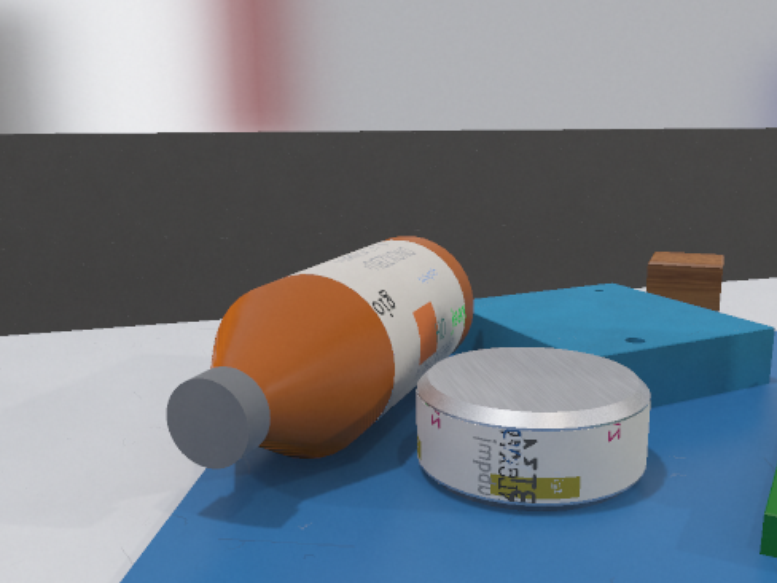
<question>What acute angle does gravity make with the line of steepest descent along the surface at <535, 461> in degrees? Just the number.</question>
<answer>0</answer>
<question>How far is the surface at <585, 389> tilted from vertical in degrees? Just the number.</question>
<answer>90</answer>
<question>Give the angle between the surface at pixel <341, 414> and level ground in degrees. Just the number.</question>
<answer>72</answer>
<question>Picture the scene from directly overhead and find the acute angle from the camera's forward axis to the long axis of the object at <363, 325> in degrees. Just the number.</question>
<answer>22</answer>
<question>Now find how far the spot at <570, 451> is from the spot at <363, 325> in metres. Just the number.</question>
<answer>0.087</answer>
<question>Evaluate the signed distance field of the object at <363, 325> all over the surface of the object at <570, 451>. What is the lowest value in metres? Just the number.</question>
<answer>0.010</answer>
